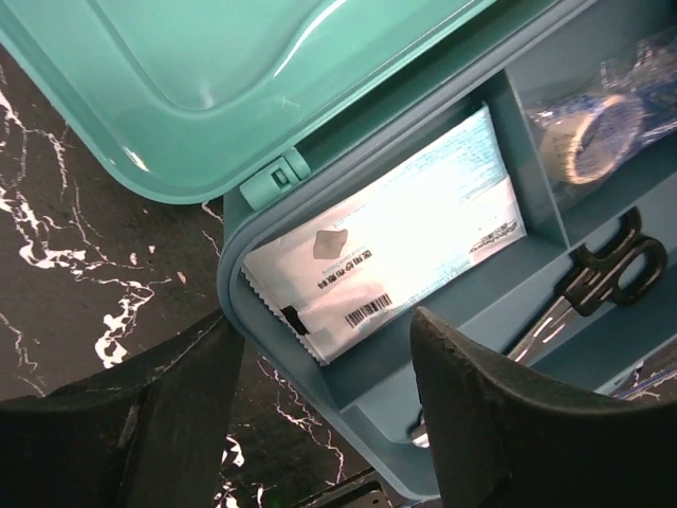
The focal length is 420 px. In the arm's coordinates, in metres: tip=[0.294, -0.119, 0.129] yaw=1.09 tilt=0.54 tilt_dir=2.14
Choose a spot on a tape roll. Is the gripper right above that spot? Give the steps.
Tape roll: at (590, 132)
Going straight down, the gripper lands at: (324, 306)
Error right in the picture ≈ 0.090 m
Error up in the picture ≈ 0.059 m
Picture right, in the arm's axes = (cos(yaw), sin(yaw)) = (cos(1.09), sin(1.09)) = (0.462, 0.887)
Picture up, in the arm's axes = (-sin(yaw), cos(yaw)) = (-0.887, 0.462)
Move = error right · picture right + error up · picture up = 0.090 · (0.462, 0.887) + 0.059 · (-0.887, 0.462) = (-0.011, 0.107) m
Target = tip + move = (0.294, -0.119) + (-0.011, 0.107) = (0.283, -0.012) m
Length of the move = √((-0.011)² + 0.107²) = 0.108 m
Lined up (within 0.02 m)? 0.108 ≥ 0.02, so no
